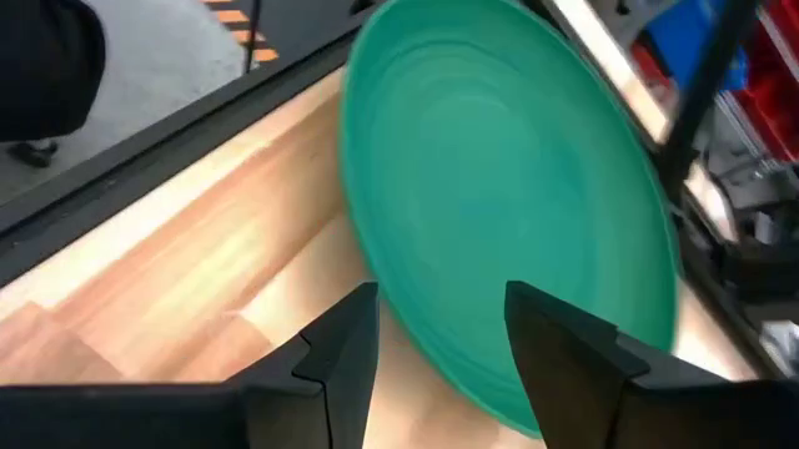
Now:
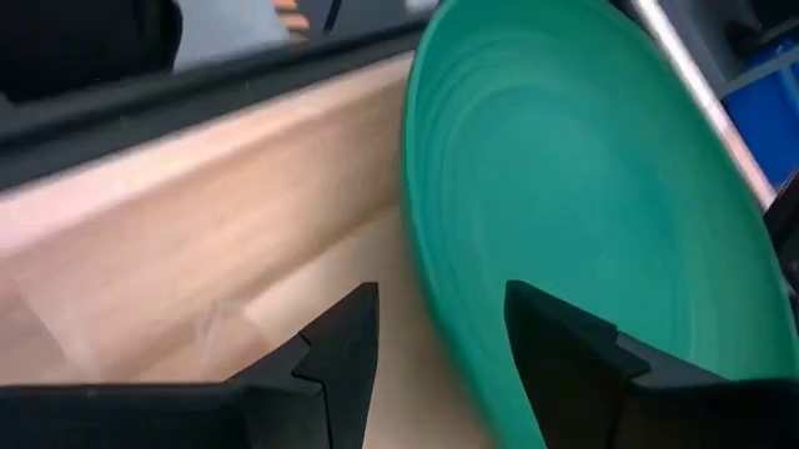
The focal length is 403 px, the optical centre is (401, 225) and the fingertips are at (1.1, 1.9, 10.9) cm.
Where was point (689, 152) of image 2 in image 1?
[593, 118]
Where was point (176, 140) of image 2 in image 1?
[161, 189]
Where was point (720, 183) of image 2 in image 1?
[620, 148]
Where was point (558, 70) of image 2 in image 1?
[473, 62]
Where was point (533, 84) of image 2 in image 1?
[451, 79]
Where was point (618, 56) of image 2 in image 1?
[524, 42]
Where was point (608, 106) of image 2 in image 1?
[521, 87]
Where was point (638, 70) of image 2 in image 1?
[544, 50]
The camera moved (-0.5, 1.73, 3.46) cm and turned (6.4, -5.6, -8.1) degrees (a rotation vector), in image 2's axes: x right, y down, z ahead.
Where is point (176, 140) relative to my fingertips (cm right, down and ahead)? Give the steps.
Same point in image 1: (161, 189)
Lens distortion: small
Corrected for the turn = (161, 189) rotated by (-6.4, 5.6, 8.1) degrees = (217, 206)
Disparity in y = 206 - 140 = 66 px
Pixels from centre = 206 - 225 = -19 px
Depth = (focal length * move down - pixels from centre * move ahead) / disparity = (403 * 1.73 - (-19) * 3.46) / 66 = (697.19 - (-65.74)) / 66 = 762.93 / 66 = 11.6 cm
Right of the camera = (x - centre x) * depth / focal length = (176 - 401) * 11.6 / 403 = -6.5 cm
Down from the camera = (y - centre y) * depth / focal length = (140 - 225) * 11.6 / 403 = -2.4 cm
Offset = (right, down, depth) - fingertips = (-6.5, -2.4, 11.6) - (1.1, 1.9, 10.9) = (-7.6, -4.3, 0.7) cm
Between the fingers? no
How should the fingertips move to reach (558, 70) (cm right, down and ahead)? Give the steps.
Same point in image 1: (473, 62)
Lens distortion: small
Corrected for the turn = (473, 62) rotated by (-6.4, 5.6, 8.1) degrees = (530, 123)
Disparity in y = 123 - 70 = 53 px
Pixels from centre = 123 - 225 = -102 px
Depth = (focal length * move down - pixels from centre * move ahead) / disparity = (403 * 1.73 - (-102) * 3.46) / 53 = (697.19 - (-352.92)) / 53 = 1050.11 / 53 = 19.8 cm
Right of the camera = (x - centre x) * depth / focal length = (558 - 401) * 19.8 / 403 = 7.7 cm
Down from the camera = (y - centre y) * depth / focal length = (70 - 225) * 19.8 / 403 = -7.6 cm
Offset = (right, down, depth) - fingertips = (7.7, -7.6, 19.8) - (1.1, 1.9, 10.9) = (6.6, -9.5, 8.9) cm
Between the fingers? no
